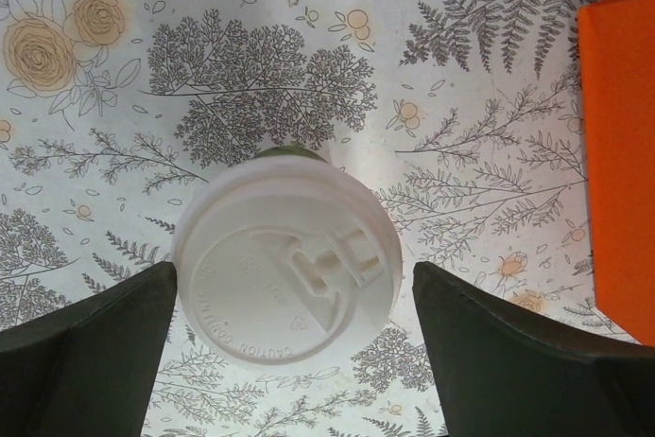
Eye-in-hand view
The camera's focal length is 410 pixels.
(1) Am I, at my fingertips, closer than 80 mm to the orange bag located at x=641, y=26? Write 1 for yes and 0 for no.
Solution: 0
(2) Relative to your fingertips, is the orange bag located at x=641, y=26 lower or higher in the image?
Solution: higher
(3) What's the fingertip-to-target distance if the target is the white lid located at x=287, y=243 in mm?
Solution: around 13 mm
